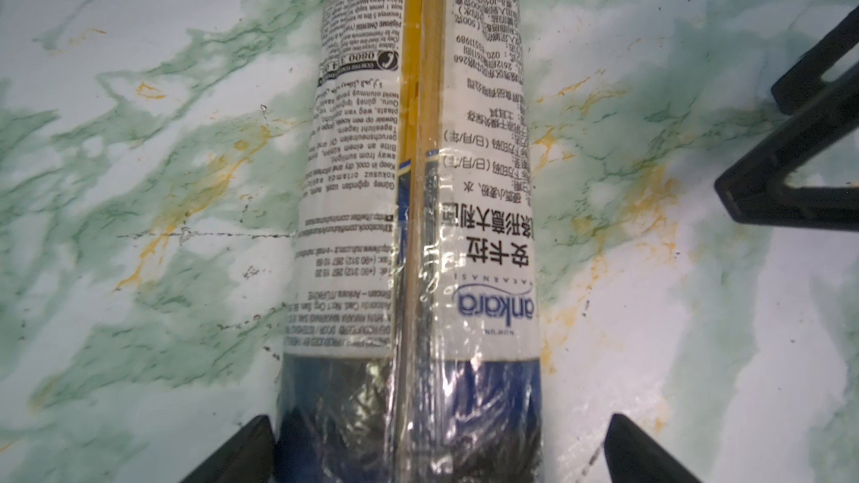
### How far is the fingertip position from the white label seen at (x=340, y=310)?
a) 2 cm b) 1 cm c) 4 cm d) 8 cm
c

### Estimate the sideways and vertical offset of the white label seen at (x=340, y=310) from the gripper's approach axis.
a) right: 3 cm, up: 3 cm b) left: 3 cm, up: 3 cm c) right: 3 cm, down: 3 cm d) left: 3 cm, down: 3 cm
b

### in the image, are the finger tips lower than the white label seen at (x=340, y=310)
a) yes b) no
a

